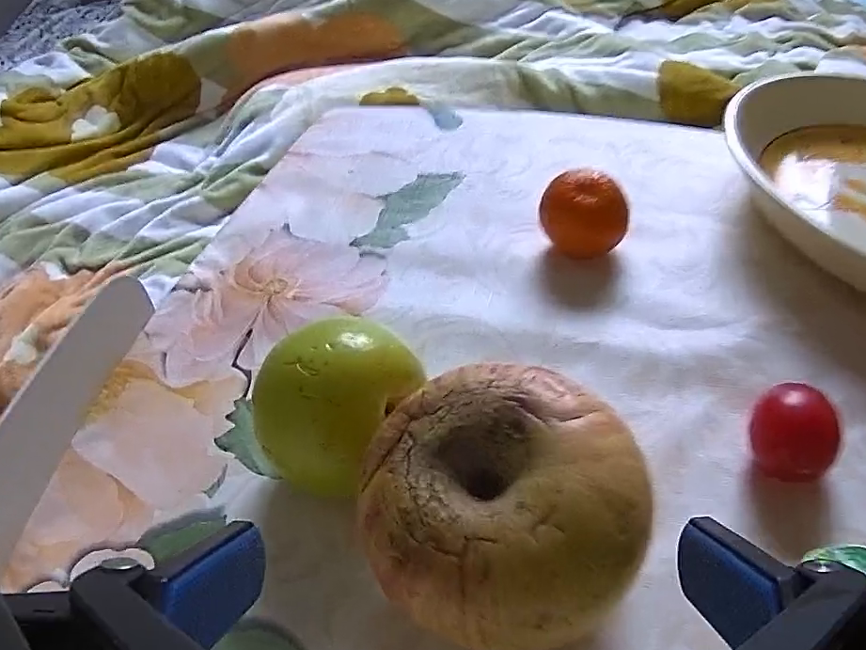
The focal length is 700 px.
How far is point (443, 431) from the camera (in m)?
0.160
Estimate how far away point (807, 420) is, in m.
0.194
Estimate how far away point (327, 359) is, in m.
0.192
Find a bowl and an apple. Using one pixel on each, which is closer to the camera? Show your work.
Bowl: at (766, 109), depth ≈ 32.8 cm
Apple: at (328, 385), depth ≈ 19.0 cm
Compare the depths: 19.0 < 32.8
Closer to the camera: apple
